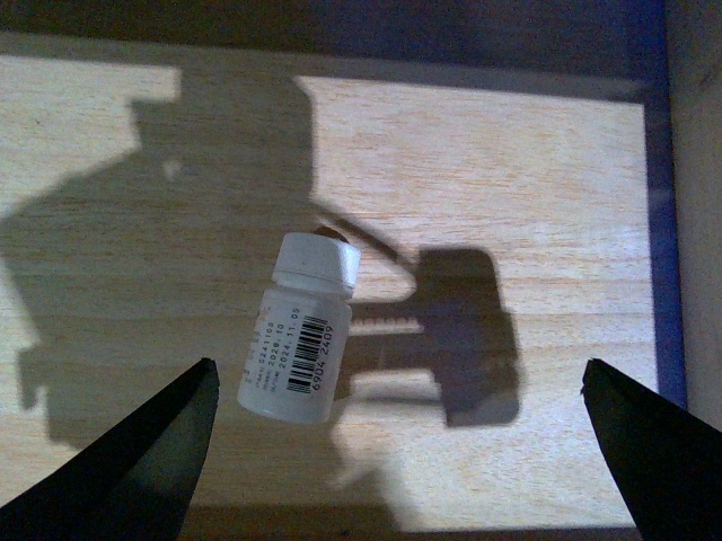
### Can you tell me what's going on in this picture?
A small white bottle with a barcode on its label lies on a pale wooden surface, with dark shadows around it and two black gripper fingers at the lower corners.

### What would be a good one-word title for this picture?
Bottle

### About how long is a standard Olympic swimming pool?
50 metres

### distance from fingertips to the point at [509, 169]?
10.1 cm

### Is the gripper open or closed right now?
The gripper is open, with its two dark fingers spread wide apart.

